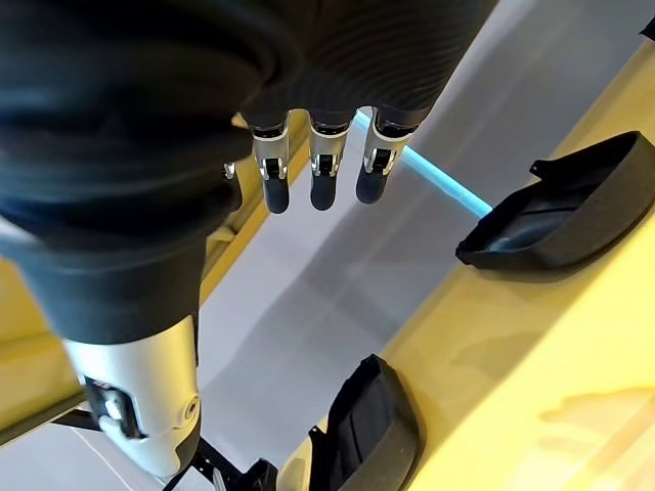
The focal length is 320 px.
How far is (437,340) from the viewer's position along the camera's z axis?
0.404 metres

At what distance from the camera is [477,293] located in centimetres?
39.1

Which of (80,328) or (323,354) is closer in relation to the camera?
(80,328)

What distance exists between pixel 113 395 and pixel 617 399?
22.2 centimetres

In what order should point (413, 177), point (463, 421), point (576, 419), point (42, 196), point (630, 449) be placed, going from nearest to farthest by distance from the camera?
point (42, 196) < point (630, 449) < point (576, 419) < point (463, 421) < point (413, 177)

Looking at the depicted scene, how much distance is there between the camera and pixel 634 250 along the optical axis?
8.51 inches

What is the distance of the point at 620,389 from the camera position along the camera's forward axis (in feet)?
0.539

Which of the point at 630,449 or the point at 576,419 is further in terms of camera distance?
the point at 576,419

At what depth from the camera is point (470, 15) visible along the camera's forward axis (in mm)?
66

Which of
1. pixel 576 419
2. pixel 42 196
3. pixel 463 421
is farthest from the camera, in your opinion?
pixel 463 421

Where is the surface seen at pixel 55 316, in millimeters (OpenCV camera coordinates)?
(-50, 11, 63)

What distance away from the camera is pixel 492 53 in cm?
66.1

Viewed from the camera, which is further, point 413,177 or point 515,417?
point 413,177

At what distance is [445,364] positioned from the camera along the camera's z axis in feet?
1.113

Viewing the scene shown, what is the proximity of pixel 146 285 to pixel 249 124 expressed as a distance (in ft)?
0.320

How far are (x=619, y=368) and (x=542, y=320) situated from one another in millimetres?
79

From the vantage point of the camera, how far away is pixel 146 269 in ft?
0.198

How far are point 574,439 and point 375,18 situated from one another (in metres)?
0.215

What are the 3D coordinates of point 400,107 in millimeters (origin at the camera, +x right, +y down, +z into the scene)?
(24, -42, 90)

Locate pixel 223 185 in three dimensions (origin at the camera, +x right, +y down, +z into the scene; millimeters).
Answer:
(-18, -15, 65)

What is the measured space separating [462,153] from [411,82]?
0.693 metres

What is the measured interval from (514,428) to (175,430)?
0.214 m

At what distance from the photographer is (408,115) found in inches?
4.27
